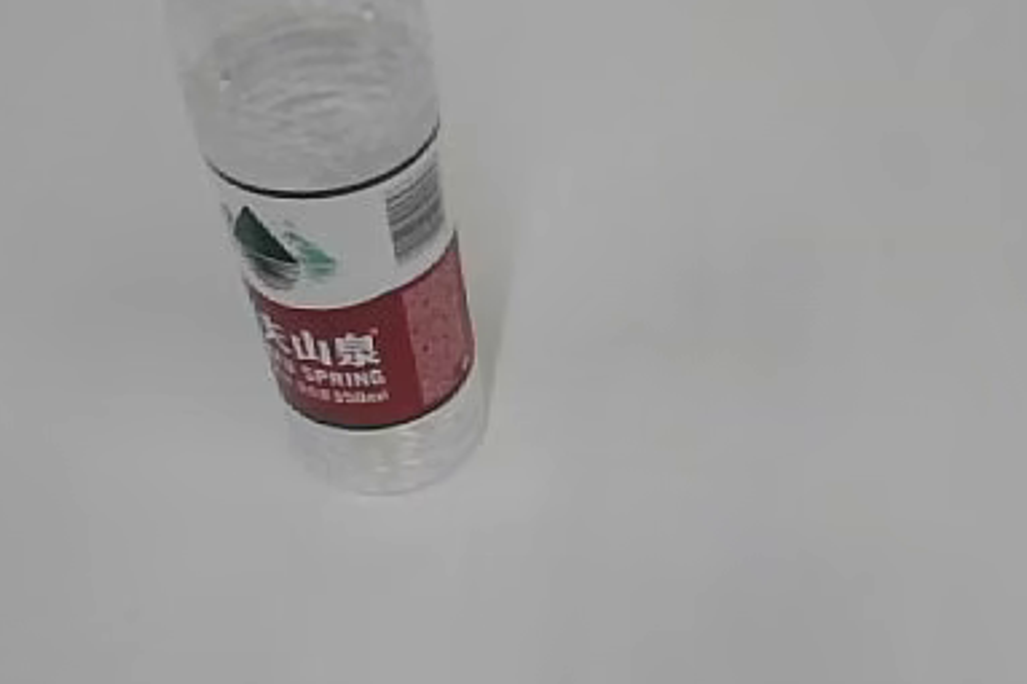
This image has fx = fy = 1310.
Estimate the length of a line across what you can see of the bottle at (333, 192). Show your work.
True size: about 5.6 cm
Opposite edges: (224, 210), (438, 175)
Size in pixels = sqrt((438 - 224)^2 + (210 - 175)^2) = 217 px
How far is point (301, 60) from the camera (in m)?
0.310
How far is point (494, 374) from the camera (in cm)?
45.6
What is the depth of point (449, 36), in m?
0.577
